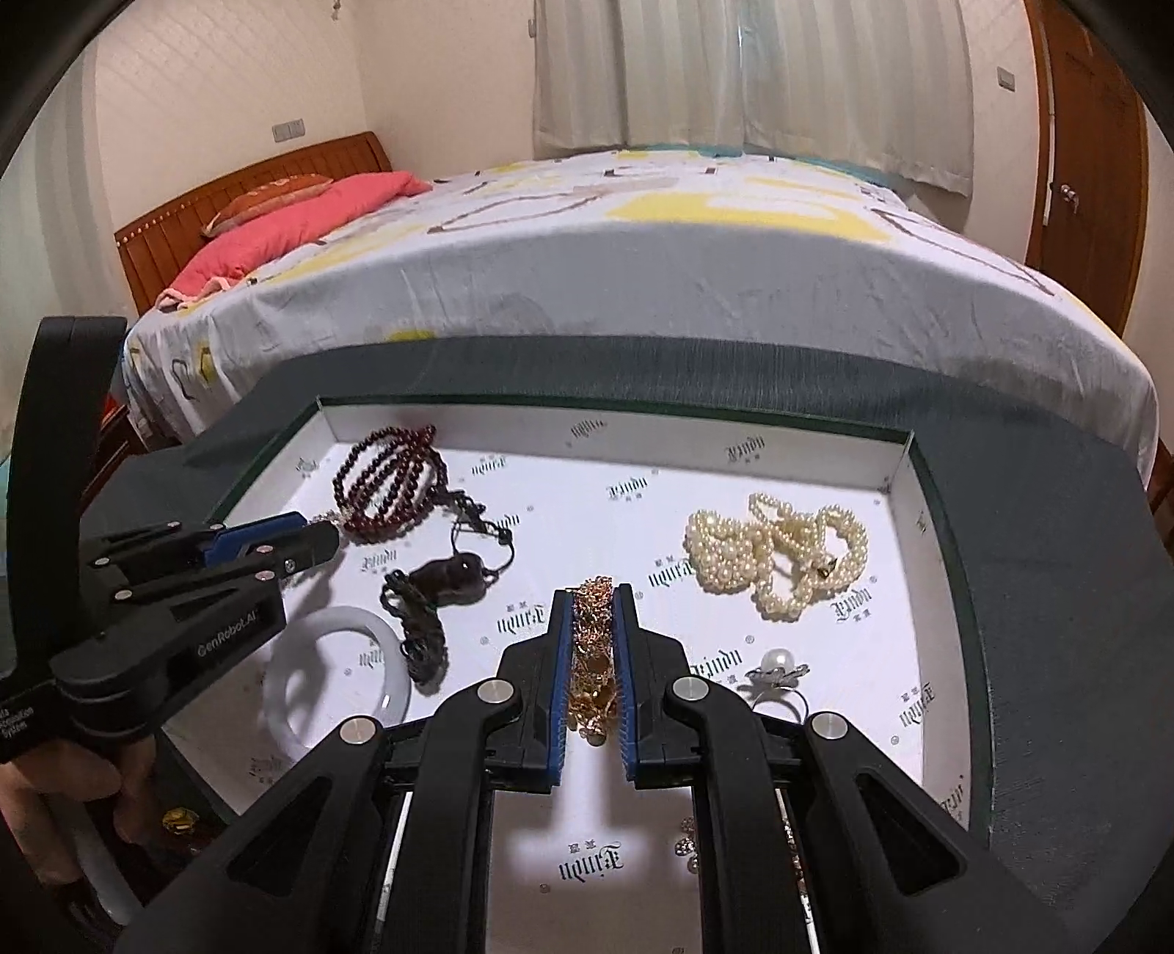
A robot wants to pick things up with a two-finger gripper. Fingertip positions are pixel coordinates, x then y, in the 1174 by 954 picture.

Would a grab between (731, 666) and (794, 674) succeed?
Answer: No

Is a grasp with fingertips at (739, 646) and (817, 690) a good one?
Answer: No

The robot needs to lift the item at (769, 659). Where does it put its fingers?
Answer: [[770, 627], [787, 712]]

